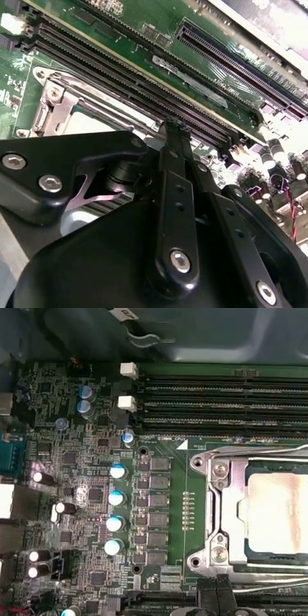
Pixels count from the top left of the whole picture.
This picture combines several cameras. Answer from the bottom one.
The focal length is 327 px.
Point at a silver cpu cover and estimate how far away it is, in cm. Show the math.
Location: (222, 504)
Edges: (278, 448), (282, 584)
Size in the image = √((282 − 278)² + (584 − 448)²) = 136 px
Actual size ≈ 7.5 cm
Distance from the camera = focal length × actual size ÷ size in the image = 327 × 7.5 ÷ 136 = 18.0 cm
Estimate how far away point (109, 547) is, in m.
0.17
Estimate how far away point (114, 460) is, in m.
0.19
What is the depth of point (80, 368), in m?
0.20
